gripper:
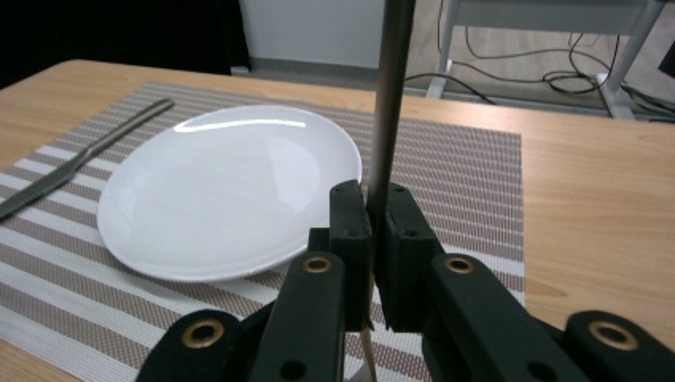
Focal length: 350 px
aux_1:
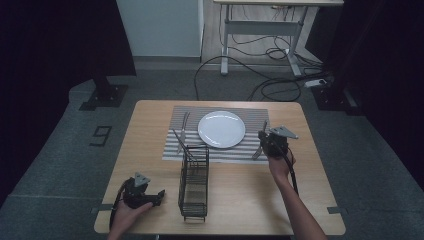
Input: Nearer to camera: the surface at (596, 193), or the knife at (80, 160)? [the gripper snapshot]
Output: The surface at (596, 193)
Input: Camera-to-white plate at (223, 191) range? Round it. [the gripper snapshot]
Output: 0.28 m
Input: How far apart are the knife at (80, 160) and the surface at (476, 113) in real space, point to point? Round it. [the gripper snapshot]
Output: 0.38 m
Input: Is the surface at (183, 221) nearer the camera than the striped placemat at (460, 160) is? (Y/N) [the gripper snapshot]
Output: Y
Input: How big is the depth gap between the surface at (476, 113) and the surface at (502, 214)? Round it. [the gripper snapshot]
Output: 0.10 m
